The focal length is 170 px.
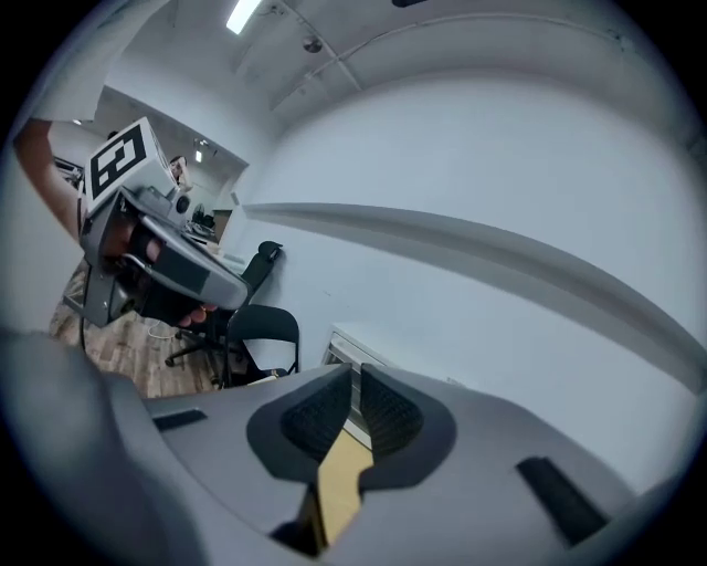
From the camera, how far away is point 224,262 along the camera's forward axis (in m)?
1.511

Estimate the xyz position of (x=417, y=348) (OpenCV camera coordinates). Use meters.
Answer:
(0.259, 0.287, 0.678)

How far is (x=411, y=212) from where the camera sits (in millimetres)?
674

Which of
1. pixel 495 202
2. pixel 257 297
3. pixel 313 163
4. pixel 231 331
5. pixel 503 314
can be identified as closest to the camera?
pixel 495 202

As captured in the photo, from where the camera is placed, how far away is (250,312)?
31.65 inches

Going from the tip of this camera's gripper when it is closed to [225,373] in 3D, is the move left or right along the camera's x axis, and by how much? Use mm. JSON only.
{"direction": "left", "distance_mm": 645}

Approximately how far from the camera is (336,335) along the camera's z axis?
442mm

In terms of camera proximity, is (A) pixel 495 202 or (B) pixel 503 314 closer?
(A) pixel 495 202

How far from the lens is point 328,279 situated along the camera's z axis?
1030 mm

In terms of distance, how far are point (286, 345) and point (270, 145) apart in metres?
3.120

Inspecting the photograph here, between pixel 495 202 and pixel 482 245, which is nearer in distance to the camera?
pixel 495 202

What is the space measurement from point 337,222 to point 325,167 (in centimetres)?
46.4

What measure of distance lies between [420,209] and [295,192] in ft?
3.474

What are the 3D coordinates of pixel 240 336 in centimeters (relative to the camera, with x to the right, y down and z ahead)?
(-60.3, 27.6, 73.4)

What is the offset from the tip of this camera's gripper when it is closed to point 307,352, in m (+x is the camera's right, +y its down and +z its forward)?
(-0.315, 0.393, 0.901)

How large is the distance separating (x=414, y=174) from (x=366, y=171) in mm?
303

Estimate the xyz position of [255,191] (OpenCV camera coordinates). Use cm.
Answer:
(-137.6, -123.4, 188.8)

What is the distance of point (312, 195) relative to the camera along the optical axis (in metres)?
1.079

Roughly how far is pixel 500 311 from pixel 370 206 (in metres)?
0.745

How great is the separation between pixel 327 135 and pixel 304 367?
1955 millimetres

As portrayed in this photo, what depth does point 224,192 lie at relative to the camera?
344.3 centimetres

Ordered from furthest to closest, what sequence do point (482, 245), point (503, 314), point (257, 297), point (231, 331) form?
point (257, 297), point (231, 331), point (482, 245), point (503, 314)

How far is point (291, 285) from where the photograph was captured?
121.6cm

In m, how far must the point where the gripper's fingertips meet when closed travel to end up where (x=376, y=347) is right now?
0.328

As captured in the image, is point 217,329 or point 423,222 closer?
point 423,222

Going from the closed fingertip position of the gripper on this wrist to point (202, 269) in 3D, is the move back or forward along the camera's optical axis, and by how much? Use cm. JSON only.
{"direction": "back", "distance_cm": 1.9}

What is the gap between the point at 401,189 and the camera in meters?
0.703
